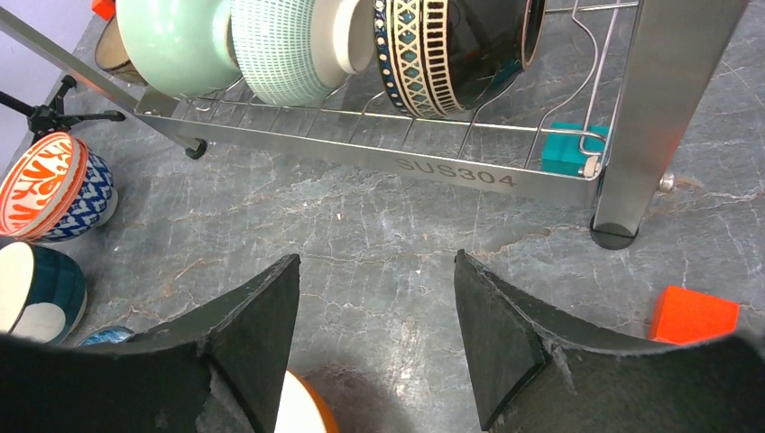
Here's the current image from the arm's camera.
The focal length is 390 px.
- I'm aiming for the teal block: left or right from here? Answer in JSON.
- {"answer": "right"}
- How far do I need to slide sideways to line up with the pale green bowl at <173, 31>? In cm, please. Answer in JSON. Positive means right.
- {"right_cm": -14.4}
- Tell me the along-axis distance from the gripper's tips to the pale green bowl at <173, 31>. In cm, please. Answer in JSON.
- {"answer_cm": 19.2}
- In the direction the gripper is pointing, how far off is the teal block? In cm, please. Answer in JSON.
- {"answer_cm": 8.0}
